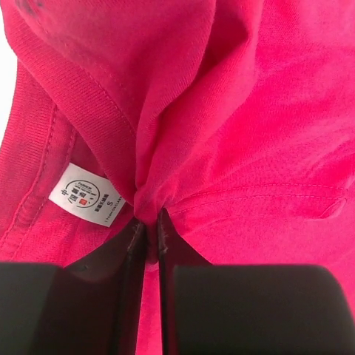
**Question:** Which way is the white size label at pixel 84,195 from the gripper, left or right? Answer in a sentence.
**Answer:** Horizontally, the white size label at pixel 84,195 is offset from the gripper to the left.

